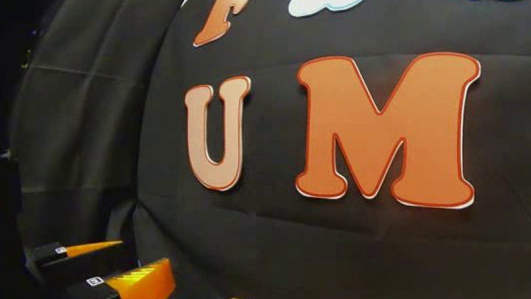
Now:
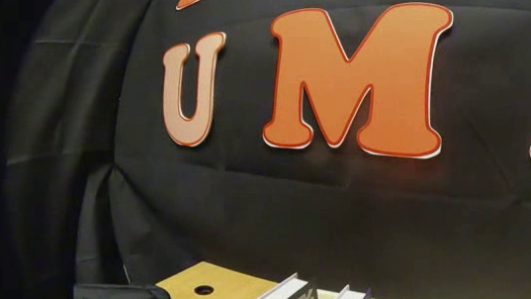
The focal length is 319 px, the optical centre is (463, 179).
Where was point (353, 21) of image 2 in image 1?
[380, 70]
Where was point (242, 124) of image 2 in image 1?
[274, 171]
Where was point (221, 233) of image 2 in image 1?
[255, 273]
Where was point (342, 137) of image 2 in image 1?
[377, 188]
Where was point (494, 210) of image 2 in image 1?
[527, 252]
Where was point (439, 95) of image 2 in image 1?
[470, 147]
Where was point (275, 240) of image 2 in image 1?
[310, 281]
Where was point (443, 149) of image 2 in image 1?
[476, 199]
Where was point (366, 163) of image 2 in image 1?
[401, 213]
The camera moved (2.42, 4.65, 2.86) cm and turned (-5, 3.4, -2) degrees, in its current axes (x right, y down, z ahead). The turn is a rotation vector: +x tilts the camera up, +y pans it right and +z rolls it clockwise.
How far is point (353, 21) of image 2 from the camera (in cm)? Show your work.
In image 1: (380, 70)
Lens distortion: too large to triangulate
Depth ≈ 50.8 cm
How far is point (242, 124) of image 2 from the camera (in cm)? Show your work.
In image 1: (274, 171)
Lens distortion: too large to triangulate
Depth ≈ 55.9 cm
